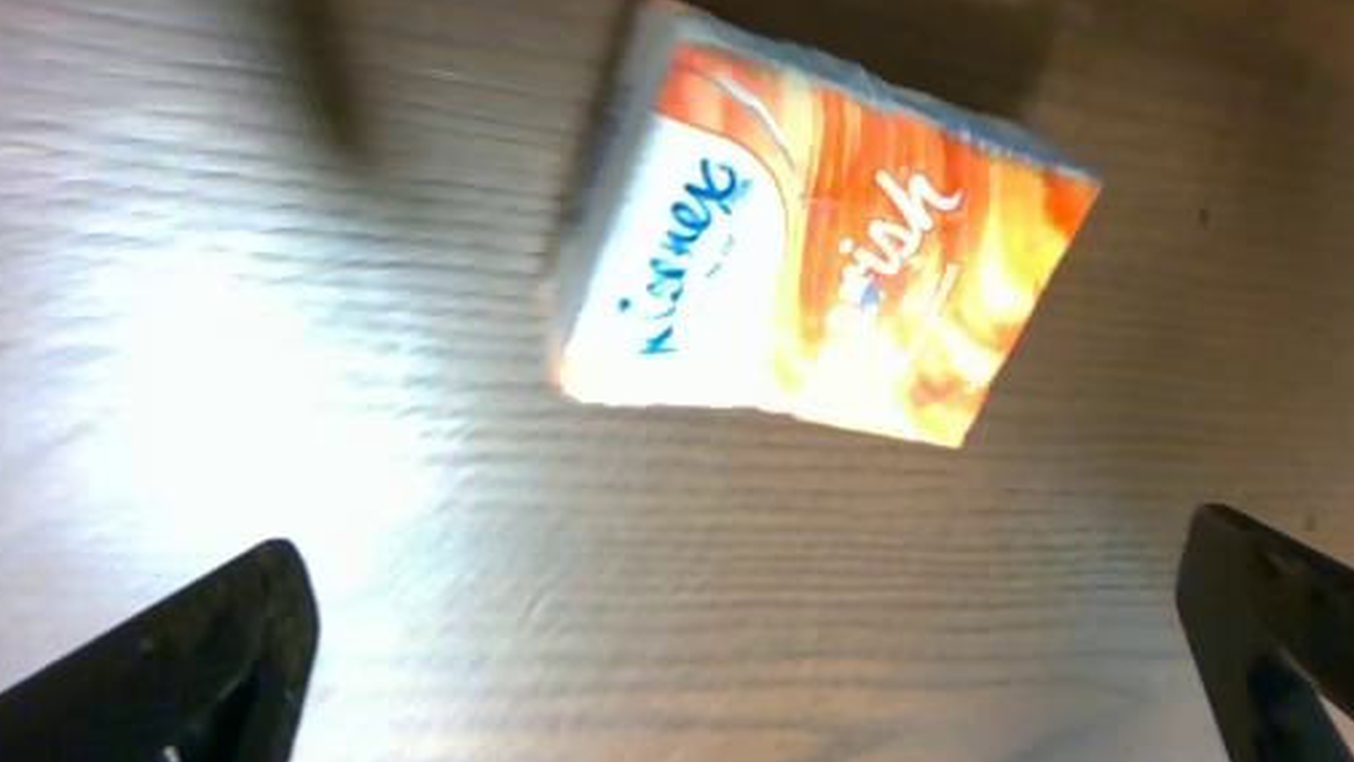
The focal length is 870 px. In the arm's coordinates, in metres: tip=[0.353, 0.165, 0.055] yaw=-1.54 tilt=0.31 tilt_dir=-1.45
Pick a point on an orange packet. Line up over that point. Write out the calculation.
Orange packet: pixel (824, 221)
Spot straight below the gripper: (645, 423)
Offset right in the image ≈ 0.026 m
Offset up in the image ≈ 0.029 m
Image right, in the arm's axes = (cos(yaw), sin(yaw)) = (cos(-1.54), sin(-1.54)) = (0.031, -1.000)
Image up, in the arm's axes = (-sin(yaw), cos(yaw)) = (1.000, 0.031)
Move = offset right × image right + offset up × image up = 0.026 × (0.031, -1.000) + 0.029 × (1.000, 0.031) = (0.030, -0.025) m
Goal = tip + move = (0.353, 0.165) + (0.030, -0.025) = (0.383, 0.140) m
Distance to move = √(0.030² + (-0.025)²) = 0.039 m
Lined up to begin with (within 0.02 m)? 0.039 ≥ 0.02, so no
